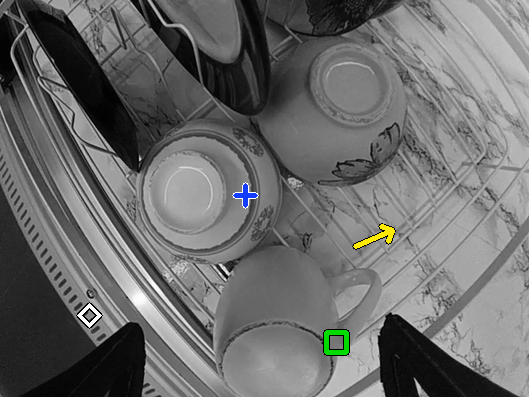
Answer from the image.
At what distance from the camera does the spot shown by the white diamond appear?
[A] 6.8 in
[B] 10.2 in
B
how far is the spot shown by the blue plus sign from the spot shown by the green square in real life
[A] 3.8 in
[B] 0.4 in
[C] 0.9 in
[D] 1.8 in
A
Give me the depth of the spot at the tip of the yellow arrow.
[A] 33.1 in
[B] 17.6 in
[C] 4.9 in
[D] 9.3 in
D
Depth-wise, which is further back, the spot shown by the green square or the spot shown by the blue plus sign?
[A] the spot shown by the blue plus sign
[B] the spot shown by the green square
A
